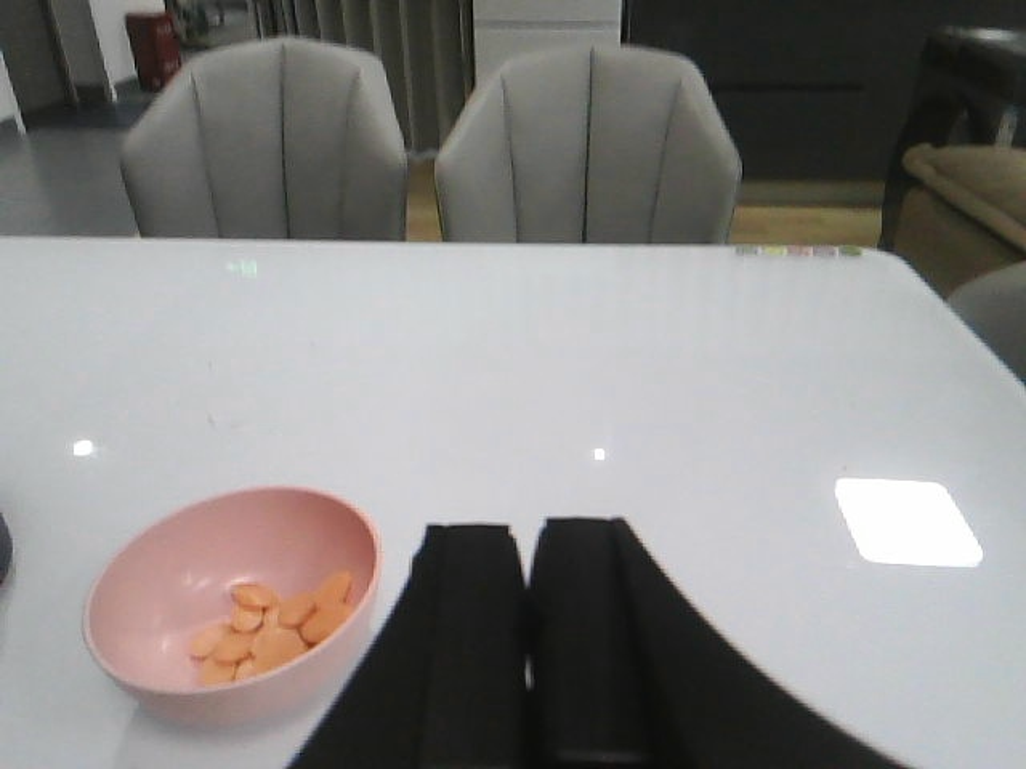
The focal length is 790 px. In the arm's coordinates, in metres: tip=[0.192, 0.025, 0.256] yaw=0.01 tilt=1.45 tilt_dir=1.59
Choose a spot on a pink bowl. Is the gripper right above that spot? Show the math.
Pink bowl: pixel (279, 537)
Going straight down, the gripper lands: below the picture
Gap right in the picture ≈ -0.141 m
Gap up in the picture ≈ 0.244 m
Picture right, in the arm's axes = (cos(yaw), sin(yaw)) = (cos(0.01), sin(0.01)) = (1.000, 0.010)
Picture up, in the arm's axes = (-sin(yaw), cos(yaw)) = (-0.010, 1.000)
Move = gap right × picture right + gap up × picture up = -0.141 × (1.000, 0.010) + 0.244 × (-0.010, 1.000) = (-0.143, 0.243) m
Target = tip + move = (0.192, 0.025) + (-0.143, 0.243) = (0.049, 0.268) m
Length of the move = √((-0.143)² + 0.243²) = 0.282 m
Lined up (within 0.02 m)? 0.282 ≥ 0.02, so no
